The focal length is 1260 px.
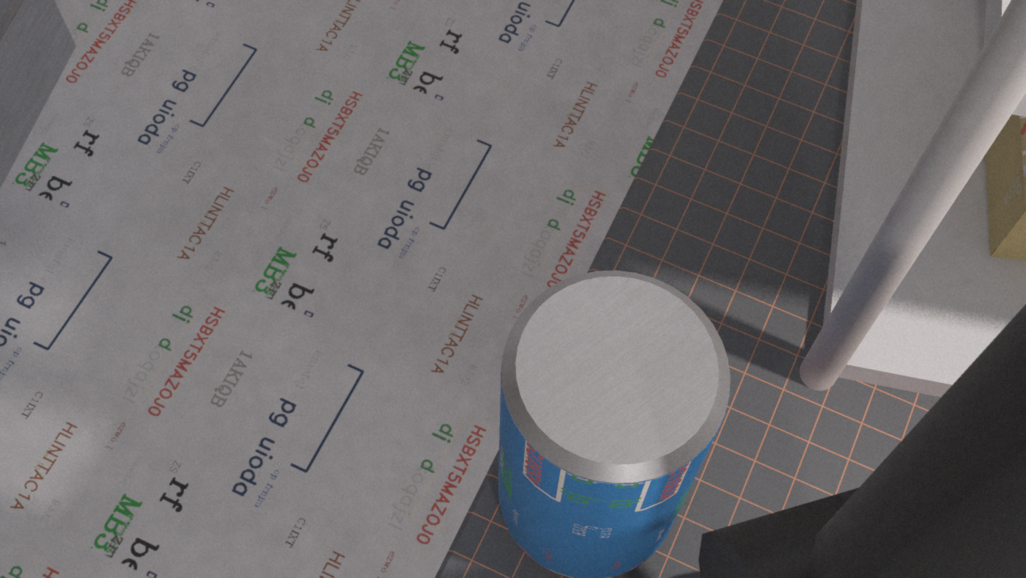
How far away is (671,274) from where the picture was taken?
0.51 metres

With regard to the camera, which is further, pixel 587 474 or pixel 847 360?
pixel 847 360

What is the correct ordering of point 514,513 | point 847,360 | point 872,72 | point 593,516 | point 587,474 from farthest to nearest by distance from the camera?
point 872,72 > point 847,360 > point 514,513 > point 593,516 > point 587,474

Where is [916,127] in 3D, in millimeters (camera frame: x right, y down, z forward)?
(169, -68, 527)

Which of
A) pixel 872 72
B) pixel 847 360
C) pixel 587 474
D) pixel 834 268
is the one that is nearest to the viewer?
pixel 587 474

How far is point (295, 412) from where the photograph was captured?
47.44 inches

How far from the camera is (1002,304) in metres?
0.49

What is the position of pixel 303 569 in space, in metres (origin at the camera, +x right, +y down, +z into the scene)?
(-0.190, 0.254, 1.139)

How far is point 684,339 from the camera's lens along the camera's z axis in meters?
0.36

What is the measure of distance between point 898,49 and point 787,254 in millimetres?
109

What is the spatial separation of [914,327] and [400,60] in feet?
3.23

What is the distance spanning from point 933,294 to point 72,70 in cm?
112.2

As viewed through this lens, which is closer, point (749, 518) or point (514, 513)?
point (514, 513)

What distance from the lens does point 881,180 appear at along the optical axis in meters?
0.52

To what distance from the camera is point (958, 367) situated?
18.84 inches

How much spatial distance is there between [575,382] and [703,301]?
0.16m

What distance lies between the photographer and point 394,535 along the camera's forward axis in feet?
3.79

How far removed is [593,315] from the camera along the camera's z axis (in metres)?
0.36

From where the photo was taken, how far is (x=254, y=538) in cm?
115.0

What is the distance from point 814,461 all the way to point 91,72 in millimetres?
1110

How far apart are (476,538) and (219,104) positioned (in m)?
0.99

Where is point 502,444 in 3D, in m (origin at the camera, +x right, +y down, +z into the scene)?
(-0.003, 0.049, 0.397)
